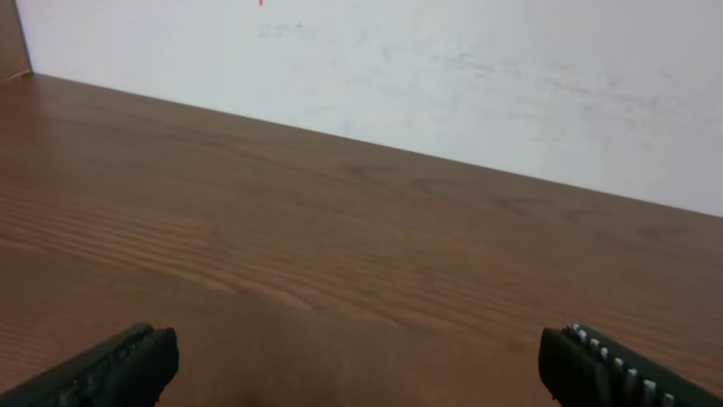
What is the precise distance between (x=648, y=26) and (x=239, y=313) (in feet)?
1.960

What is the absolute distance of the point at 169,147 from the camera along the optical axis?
0.524 m

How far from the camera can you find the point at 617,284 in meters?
0.435

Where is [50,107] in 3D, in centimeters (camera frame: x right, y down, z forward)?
(-43.7, -13.5, 56.2)

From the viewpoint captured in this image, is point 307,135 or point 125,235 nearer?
point 125,235

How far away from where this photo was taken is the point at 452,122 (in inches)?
24.07

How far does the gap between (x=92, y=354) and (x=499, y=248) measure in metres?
0.433

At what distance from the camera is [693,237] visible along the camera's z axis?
1.837ft

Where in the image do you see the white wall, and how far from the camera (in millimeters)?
(483, 67), 567 millimeters

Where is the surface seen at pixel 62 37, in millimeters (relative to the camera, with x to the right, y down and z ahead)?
(-461, -256, 618)

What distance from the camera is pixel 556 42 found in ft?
1.770

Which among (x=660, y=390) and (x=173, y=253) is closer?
(x=660, y=390)

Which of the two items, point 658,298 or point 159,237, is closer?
point 159,237

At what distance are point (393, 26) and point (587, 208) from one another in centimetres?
37.7

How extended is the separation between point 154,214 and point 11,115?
1.017 feet

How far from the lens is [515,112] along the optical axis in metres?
0.592

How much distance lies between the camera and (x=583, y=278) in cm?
43.3

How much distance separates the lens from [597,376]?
7.9cm
